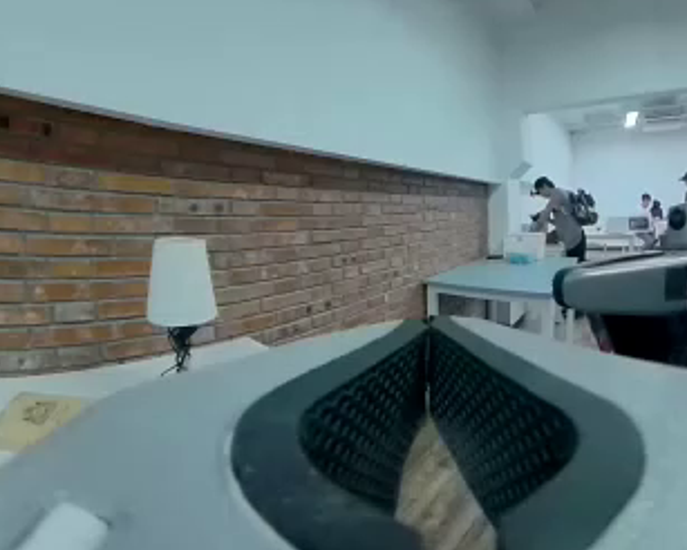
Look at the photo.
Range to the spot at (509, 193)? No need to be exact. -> 2.8m
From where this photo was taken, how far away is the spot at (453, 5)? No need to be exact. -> 1.9m
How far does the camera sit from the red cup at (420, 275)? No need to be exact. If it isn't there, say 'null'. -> null
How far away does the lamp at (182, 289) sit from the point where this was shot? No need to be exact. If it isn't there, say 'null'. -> 0.8m
